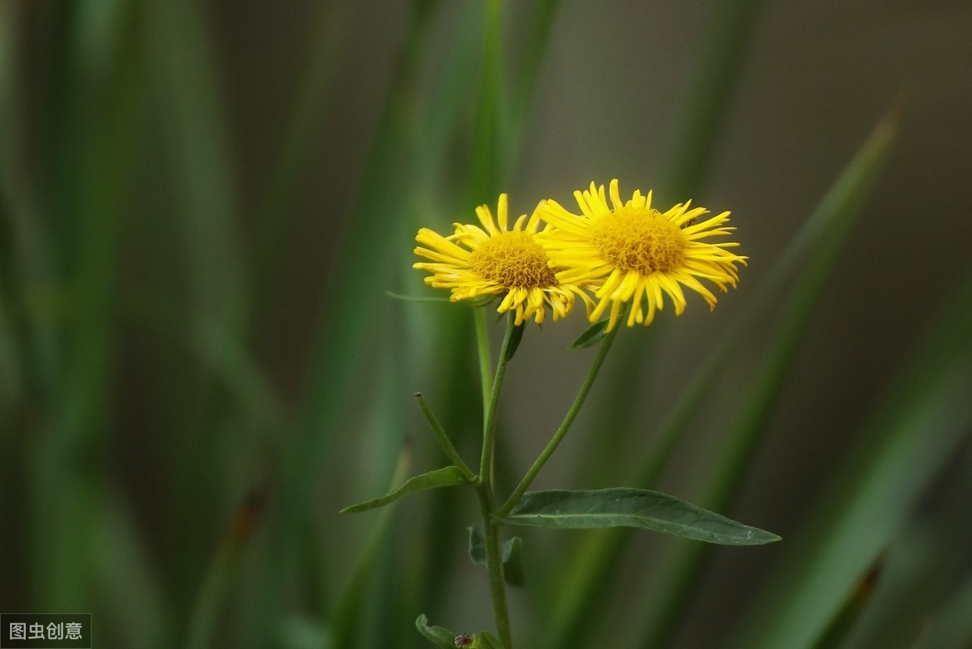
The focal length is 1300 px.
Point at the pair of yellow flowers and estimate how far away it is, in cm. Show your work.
Pixel: (583, 258)
Opposite edges: (414, 266), (743, 258)
Apparent span = √((743 − 414)² + (266 − 258)²) = 329 px
Real span ≈ 5.1 cm
Depth = focal length × real span / apparent span = 1300 × 5.1 / 329 = 20.2 cm
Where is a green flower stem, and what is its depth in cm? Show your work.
Pixel: (563, 424)
Opposite edges: (505, 516), (621, 322)
Apparent span = √((621 − 505)² + (516 − 322)²) = 226 px
Real span ≈ 3.4 cm
Depth = focal length × real span / apparent span = 1300 × 3.4 / 226 = 19.6 cm
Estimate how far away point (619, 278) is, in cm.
19.4
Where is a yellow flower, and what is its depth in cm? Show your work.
Pixel: (637, 253)
Opposite edges: (541, 237), (743, 264)
Apparent span = √((743 − 541)² + (264 − 237)²) = 204 px
Real span ≈ 3.1 cm
Depth = focal length × real span / apparent span = 1300 × 3.1 / 204 = 19.8 cm
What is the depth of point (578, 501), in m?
0.208
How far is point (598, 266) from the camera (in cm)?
19.5
